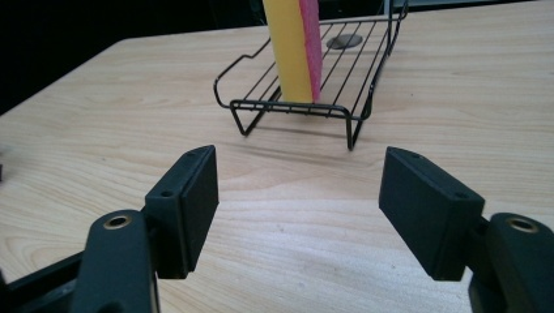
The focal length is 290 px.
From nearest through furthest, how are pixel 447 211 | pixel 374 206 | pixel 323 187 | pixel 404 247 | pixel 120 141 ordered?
pixel 447 211
pixel 404 247
pixel 374 206
pixel 323 187
pixel 120 141

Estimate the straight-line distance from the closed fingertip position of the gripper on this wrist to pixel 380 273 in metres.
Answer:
0.10

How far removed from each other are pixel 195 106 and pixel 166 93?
0.08 metres

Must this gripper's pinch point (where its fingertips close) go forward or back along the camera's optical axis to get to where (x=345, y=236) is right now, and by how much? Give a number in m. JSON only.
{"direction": "forward", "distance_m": 0.074}

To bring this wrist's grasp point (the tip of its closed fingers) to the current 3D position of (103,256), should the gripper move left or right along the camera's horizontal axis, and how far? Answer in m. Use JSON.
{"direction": "left", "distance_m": 0.043}

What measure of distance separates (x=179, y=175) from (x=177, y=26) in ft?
5.53

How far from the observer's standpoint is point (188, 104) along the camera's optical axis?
0.36 meters

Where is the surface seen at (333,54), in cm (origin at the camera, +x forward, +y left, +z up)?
(37.7, -7.6, 13.6)

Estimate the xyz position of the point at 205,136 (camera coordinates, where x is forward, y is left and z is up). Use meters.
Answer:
(0.306, 0.076, 0.022)

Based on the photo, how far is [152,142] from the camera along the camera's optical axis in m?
0.32

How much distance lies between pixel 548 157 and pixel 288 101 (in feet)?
0.62

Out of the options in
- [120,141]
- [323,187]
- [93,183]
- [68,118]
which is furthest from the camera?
[68,118]

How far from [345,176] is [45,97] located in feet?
1.89

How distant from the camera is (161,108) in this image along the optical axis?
1.229 ft

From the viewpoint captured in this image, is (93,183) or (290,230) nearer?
(290,230)

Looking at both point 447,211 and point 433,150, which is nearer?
point 447,211

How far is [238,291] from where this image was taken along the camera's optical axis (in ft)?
0.58

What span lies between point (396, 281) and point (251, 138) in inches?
7.01

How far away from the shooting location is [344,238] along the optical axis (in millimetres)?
186

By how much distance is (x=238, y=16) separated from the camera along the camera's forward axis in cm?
147.7

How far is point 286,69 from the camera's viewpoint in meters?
0.22

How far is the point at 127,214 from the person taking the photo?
68 mm

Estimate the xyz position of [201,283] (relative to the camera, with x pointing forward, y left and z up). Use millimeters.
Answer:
(186, 49, -84)

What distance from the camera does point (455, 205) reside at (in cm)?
6.8

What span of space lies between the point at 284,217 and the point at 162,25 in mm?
1565

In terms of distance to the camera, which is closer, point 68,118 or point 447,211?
point 447,211

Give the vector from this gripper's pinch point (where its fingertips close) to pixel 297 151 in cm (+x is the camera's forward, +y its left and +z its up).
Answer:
(14.3, -1.0, 1.0)
